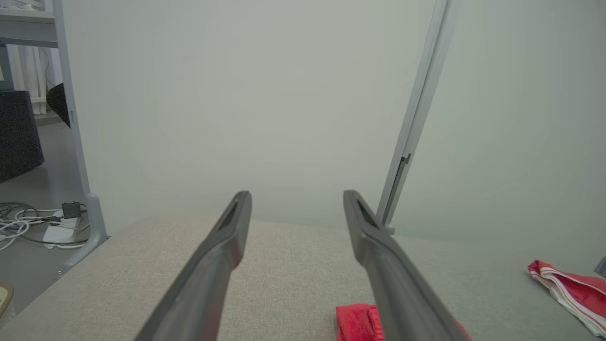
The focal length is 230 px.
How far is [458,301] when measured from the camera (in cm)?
34.7

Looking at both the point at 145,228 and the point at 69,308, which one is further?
the point at 145,228

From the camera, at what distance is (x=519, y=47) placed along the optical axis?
2.104 ft

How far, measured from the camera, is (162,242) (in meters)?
0.404

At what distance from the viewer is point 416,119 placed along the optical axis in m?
0.714

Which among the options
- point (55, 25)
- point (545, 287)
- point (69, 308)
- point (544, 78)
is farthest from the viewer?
point (544, 78)

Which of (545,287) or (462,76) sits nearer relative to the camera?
(545,287)

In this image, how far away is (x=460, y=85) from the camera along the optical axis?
0.680 metres

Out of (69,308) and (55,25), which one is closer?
(69,308)

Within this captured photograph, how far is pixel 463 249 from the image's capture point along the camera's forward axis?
0.506 metres

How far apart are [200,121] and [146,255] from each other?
0.435 m

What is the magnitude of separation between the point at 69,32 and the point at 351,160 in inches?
34.08

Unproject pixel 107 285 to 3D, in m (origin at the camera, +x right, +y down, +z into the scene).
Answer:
(-0.268, 0.143, 0.306)

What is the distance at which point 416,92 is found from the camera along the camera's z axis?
2.246ft

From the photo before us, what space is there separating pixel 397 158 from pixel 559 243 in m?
0.803

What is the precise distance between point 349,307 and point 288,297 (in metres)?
0.087

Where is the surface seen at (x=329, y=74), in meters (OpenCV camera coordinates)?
(0.075, -0.304, 0.654)

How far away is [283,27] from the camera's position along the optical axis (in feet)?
1.995

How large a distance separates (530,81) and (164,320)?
1.013 m

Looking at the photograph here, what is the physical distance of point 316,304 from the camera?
0.312m

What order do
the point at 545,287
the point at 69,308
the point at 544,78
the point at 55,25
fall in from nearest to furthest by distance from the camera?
1. the point at 69,308
2. the point at 545,287
3. the point at 55,25
4. the point at 544,78

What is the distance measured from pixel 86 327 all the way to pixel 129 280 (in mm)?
75

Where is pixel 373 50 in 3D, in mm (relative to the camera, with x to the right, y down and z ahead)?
(195, -364, 638)
